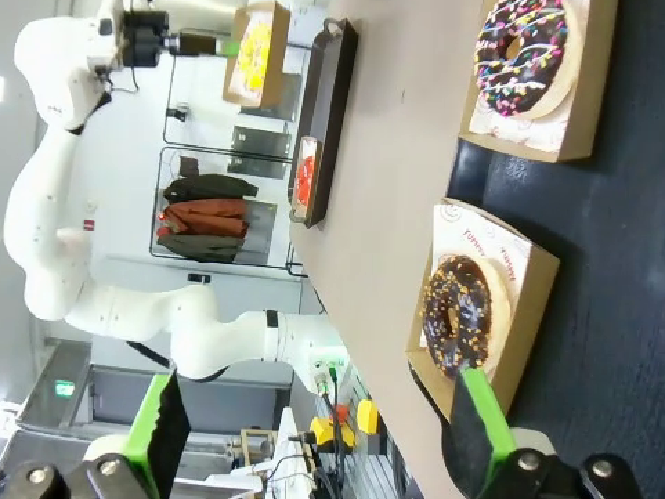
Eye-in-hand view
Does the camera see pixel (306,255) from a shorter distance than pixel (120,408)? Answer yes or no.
Yes

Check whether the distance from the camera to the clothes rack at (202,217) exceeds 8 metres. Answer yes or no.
No

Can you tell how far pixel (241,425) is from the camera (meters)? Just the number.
4.84

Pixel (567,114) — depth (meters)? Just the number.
0.26

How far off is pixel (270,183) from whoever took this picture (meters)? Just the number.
4.09

